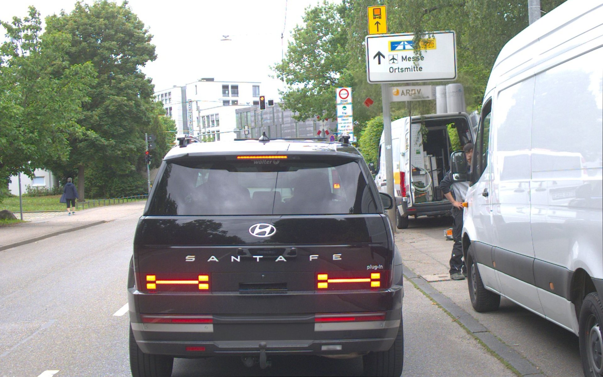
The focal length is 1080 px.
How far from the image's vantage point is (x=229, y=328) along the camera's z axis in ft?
21.7

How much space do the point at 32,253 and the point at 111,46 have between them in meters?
37.5

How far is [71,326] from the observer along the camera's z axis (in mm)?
10665

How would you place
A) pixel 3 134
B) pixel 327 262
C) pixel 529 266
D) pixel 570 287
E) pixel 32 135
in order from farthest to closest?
pixel 32 135, pixel 3 134, pixel 529 266, pixel 570 287, pixel 327 262

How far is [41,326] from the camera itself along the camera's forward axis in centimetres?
1061

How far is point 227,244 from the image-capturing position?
658 centimetres

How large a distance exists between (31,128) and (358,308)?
2996cm

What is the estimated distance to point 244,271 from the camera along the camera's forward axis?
6.71m

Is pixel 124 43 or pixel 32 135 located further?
pixel 124 43

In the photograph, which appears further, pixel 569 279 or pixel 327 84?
pixel 327 84

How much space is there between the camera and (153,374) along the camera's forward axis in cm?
731

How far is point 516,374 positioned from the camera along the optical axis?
791cm

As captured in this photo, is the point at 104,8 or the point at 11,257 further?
the point at 104,8

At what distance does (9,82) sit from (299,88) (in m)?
33.8

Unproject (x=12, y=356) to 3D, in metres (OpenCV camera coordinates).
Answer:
(-2.38, 1.42, 8.91)

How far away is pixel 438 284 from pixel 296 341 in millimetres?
7381

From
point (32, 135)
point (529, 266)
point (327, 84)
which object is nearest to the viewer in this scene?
point (529, 266)

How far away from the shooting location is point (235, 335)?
6.67m

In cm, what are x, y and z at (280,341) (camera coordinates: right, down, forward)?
(-12, 97, 669)

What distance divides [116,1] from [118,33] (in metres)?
2.83

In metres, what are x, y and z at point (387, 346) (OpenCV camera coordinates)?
(0.56, 1.01, 6.80)

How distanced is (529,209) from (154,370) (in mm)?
3093

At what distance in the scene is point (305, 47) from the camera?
2506 inches
